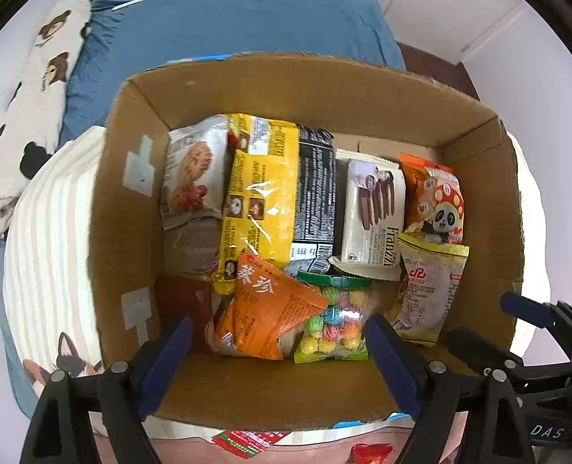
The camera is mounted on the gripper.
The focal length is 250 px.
Input: Report the depth value at the orange packet @ (x=271, y=316).
1: 17 centimeters 2: 27 centimeters
Output: 1
Input: From this vantage point, how far off is the white wafer pack @ (x=375, y=213)?
1: 20 centimeters 2: 34 centimeters
Output: 1
Input: Estimate the distance from the camera to the cardboard box @ (x=315, y=94).
1: 17 centimeters 2: 9 centimeters
Output: 1
Input: Tell me the distance between the camera and the point at (x=270, y=164).
1: 7 centimeters 2: 18 centimeters 3: 31 centimeters 4: 11 centimeters
Output: 2
Input: Where along the depth axis is the point at (x=212, y=447), counting from the camera?
1: 40 centimeters 2: 20 centimeters 3: 82 centimeters
Output: 2
